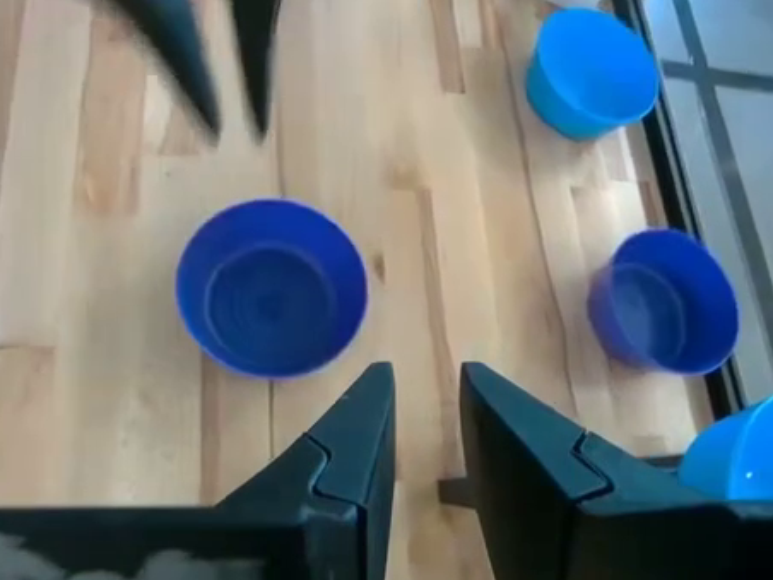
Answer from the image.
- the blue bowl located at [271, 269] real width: 120 millimetres
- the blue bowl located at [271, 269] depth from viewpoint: 398 millimetres
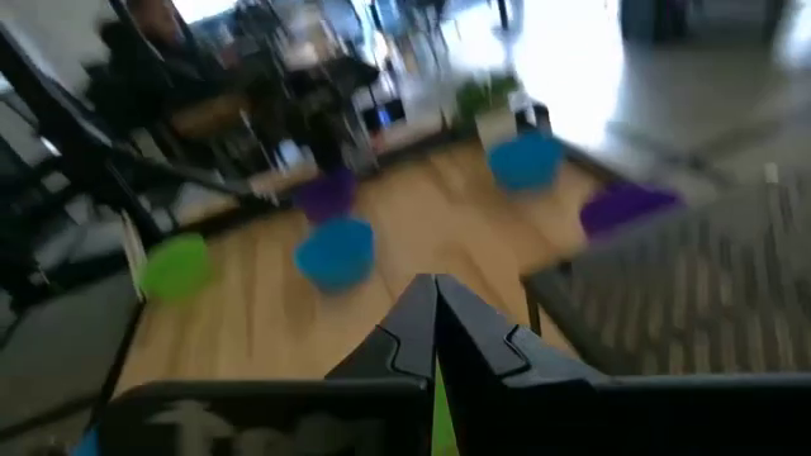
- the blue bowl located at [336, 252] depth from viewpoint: 602 millimetres
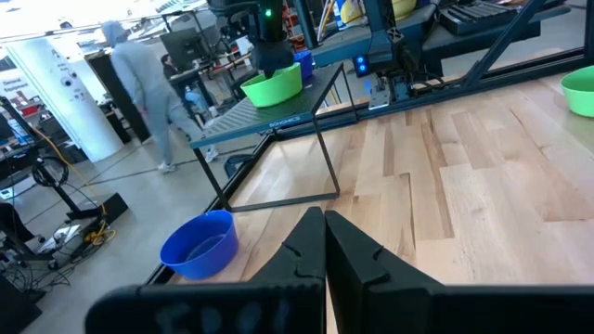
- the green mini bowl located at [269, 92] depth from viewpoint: 526 millimetres
